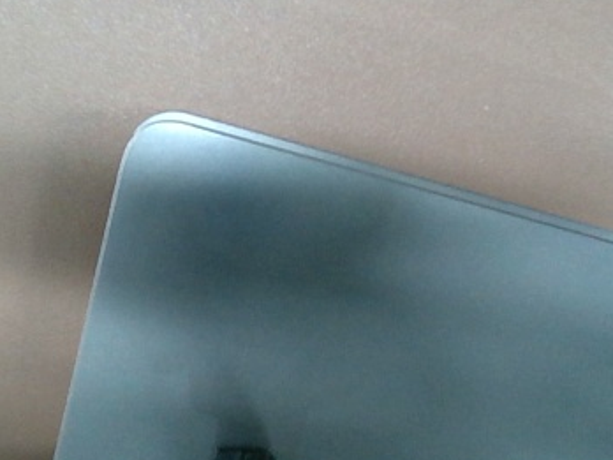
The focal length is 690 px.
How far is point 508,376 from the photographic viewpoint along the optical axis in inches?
6.91

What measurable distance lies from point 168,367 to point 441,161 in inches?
3.25

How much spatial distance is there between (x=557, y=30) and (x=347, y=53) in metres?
0.051

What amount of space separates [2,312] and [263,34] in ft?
0.294

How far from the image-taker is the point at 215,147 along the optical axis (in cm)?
15.3

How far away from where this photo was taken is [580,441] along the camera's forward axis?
0.183 metres

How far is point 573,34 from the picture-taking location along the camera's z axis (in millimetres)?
166

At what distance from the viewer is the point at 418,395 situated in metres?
0.172

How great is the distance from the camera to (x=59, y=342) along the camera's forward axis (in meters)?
0.163

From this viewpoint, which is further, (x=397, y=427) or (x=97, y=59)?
(x=397, y=427)

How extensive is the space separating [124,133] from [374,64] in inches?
2.37

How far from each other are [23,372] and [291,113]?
9.0cm

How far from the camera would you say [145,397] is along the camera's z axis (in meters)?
0.162

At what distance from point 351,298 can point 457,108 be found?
52 mm

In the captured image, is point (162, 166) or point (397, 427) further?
point (397, 427)

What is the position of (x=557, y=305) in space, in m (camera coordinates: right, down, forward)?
(0.063, 0.019, 0.174)

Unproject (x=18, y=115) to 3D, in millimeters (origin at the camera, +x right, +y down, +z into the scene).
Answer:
(-65, -26, 151)

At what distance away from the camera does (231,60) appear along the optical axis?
0.511 feet

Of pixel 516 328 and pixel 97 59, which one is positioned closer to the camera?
pixel 97 59

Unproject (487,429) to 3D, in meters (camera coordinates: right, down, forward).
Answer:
(0.047, 0.052, 0.178)

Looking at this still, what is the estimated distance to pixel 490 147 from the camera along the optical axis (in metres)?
0.169
